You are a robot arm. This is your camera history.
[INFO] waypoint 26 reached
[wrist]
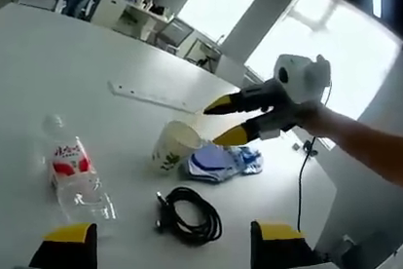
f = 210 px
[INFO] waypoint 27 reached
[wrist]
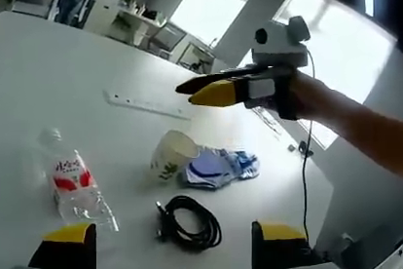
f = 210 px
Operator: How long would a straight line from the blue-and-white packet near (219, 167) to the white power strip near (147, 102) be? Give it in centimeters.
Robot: Approximately 27.2cm
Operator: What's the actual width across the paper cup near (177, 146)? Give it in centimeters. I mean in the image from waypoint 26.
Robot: Approximately 5.9cm
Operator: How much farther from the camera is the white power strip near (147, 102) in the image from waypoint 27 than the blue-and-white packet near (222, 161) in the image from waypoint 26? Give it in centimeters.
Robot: 9.2cm
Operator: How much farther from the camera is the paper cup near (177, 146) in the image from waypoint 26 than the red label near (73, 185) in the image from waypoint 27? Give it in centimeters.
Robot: 12.2cm
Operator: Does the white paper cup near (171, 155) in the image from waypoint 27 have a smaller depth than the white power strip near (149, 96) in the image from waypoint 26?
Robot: Yes
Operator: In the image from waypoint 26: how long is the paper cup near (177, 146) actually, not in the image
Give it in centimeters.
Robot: Approximately 9.3cm
